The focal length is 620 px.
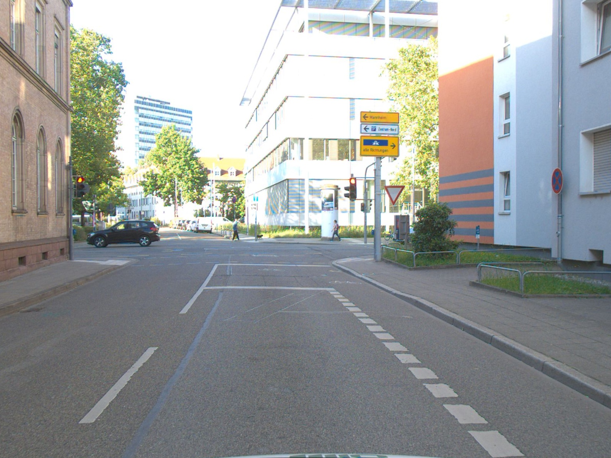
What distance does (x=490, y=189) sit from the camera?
2441 centimetres

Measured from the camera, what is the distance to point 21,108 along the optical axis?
716 inches

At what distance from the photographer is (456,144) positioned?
90.1 ft

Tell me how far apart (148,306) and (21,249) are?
7962mm

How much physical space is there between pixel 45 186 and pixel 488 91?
17031 millimetres

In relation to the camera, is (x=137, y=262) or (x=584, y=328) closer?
(x=584, y=328)

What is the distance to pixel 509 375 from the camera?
6.34m

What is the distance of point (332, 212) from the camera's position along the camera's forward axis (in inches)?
1891

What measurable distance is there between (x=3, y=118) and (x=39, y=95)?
4237 mm

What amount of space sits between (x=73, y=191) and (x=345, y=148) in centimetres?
4315

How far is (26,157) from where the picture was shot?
18689 mm

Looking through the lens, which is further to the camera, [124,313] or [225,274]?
[225,274]

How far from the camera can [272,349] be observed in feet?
24.9

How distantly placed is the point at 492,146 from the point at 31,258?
1707 centimetres

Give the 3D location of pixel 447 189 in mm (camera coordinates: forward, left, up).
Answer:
(28495, -6553, 1761)

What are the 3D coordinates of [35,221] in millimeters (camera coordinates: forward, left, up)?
(19866, 8691, 212)

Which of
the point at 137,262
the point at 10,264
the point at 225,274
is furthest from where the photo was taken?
the point at 137,262

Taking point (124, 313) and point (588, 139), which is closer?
point (124, 313)

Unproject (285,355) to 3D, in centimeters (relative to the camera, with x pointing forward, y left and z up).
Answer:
(722, 23, -141)

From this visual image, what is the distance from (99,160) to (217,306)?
3936 cm

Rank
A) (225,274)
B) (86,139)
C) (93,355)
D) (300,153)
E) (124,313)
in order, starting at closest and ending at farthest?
(93,355)
(124,313)
(225,274)
(86,139)
(300,153)

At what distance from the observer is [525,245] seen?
21916mm

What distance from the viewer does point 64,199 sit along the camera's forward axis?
2463cm
